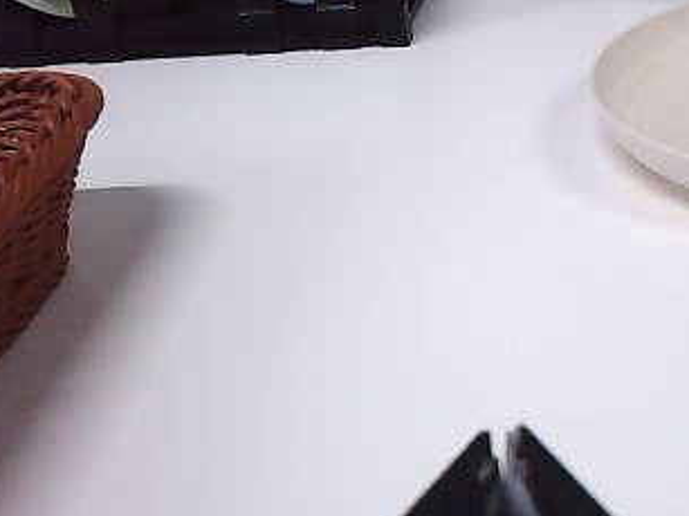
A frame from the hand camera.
What depth would a depth sensor at the camera report for the spot at (566,478), in centimetres? Answer: 11.1
Q: distance between the spot at (225,496) and the spot at (647,99), in centimetres? Answer: 25.9
the depth at the spot at (299,54), in centimetres? Answer: 59.1
Camera distance of the spot at (436,283), in centimetres? Answer: 36.3
How far are the spot at (436,283) and the spot at (566,478) from each other, in centimetres? Answer: 25.3
I'd like to know which is nearer the camera: the spot at (225,496) or the spot at (61,133). Answer: spot at (225,496)
How much farther than the spot at (81,413) is the spot at (647,99) from the camera, in centimetres? Answer: 9.8
Could you tell me how far apart the spot at (61,133) and the spot at (81,413) really are, in centimetres? Answer: 9.8
